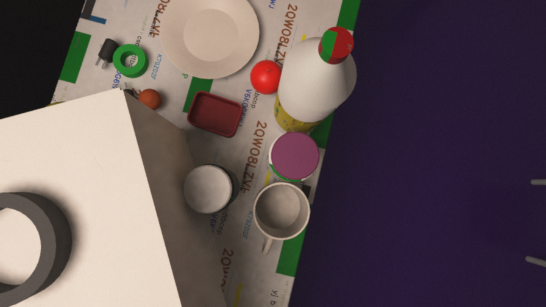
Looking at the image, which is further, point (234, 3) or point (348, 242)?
point (348, 242)

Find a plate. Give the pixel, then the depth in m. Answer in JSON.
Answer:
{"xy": [209, 36], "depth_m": 0.586}

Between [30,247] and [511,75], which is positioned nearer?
[30,247]

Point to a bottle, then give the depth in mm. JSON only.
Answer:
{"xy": [314, 81], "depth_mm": 317}

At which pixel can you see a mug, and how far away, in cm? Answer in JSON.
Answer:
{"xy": [280, 212], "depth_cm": 56.3}

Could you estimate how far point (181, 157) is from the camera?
1.590ft

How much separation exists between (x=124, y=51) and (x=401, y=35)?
1427mm

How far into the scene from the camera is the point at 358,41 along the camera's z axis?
5.033ft

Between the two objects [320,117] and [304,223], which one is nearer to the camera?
[320,117]

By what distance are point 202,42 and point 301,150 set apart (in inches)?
12.41

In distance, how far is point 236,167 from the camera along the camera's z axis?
570 millimetres

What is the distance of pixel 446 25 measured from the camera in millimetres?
1567

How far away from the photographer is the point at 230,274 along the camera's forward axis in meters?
0.552

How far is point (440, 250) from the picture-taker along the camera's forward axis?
1460 mm

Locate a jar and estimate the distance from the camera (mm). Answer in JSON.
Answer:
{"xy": [292, 157], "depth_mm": 429}

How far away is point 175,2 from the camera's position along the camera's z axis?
1.884 ft

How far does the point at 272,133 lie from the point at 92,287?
0.375 meters

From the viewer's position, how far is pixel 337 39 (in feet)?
0.906

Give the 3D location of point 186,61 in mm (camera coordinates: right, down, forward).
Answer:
(-164, -174, 571)

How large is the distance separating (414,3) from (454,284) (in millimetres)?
1421

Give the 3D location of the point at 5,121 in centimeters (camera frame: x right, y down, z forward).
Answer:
(-27.0, -3.2, 30.4)
